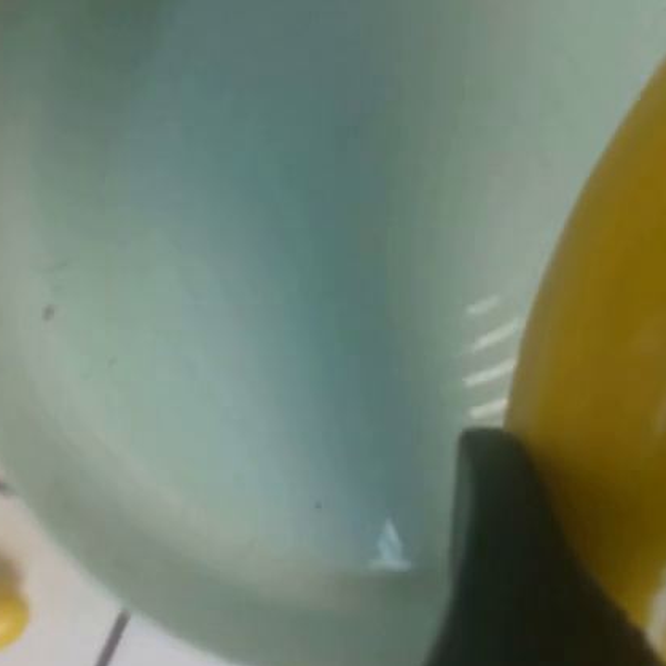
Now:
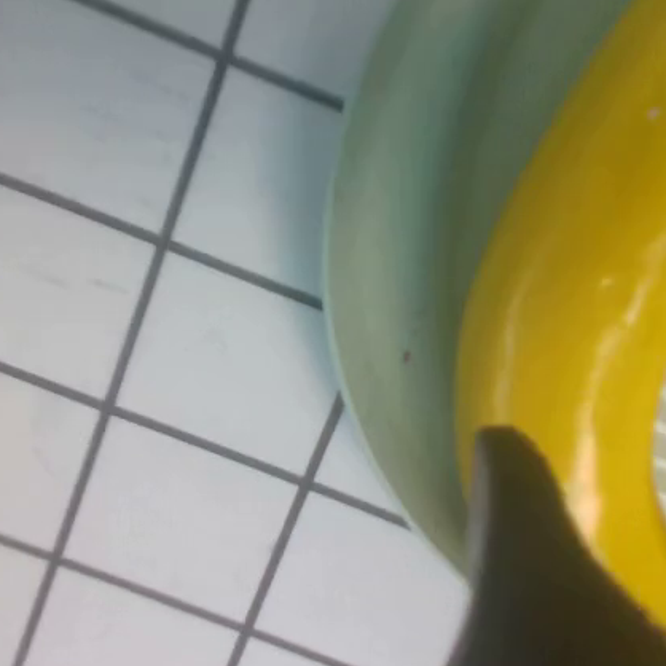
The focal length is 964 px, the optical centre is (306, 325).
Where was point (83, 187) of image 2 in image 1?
out of view
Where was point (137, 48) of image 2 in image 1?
out of view
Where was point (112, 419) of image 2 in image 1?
out of view
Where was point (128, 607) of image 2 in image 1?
out of view
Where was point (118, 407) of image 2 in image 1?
out of view
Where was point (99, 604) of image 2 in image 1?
out of view
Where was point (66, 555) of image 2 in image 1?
out of view
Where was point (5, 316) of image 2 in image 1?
out of view
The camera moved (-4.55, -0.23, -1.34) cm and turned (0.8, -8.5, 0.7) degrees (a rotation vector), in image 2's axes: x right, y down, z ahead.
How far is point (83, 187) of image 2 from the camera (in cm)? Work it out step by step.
Same point in image 1: out of view, so can't triangulate
Depth ≈ 21.7 cm
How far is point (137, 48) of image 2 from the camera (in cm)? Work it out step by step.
Same point in image 1: out of view, so can't triangulate
Depth ≈ 20.8 cm
